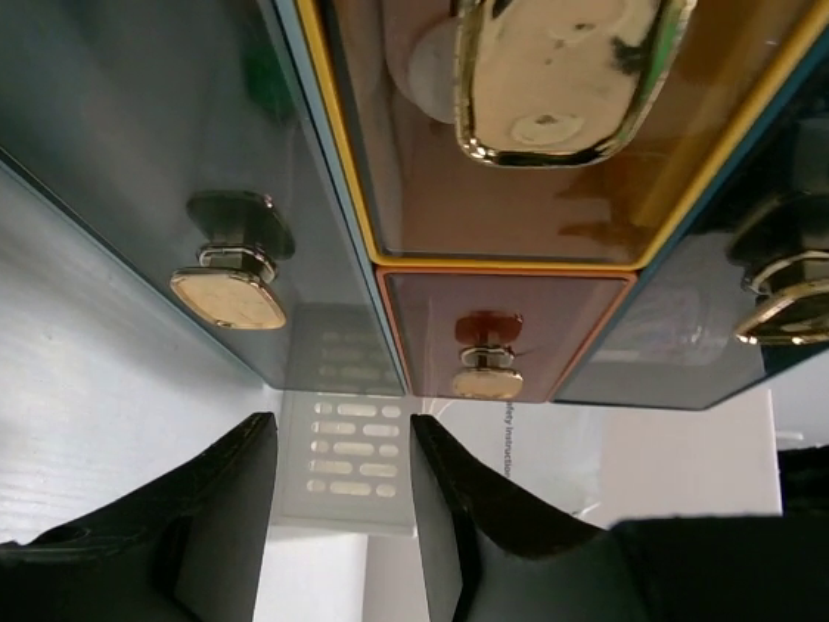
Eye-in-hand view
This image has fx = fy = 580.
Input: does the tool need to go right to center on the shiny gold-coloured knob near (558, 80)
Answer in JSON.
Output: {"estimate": true}
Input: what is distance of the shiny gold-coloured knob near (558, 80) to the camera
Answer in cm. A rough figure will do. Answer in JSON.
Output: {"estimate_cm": 7}
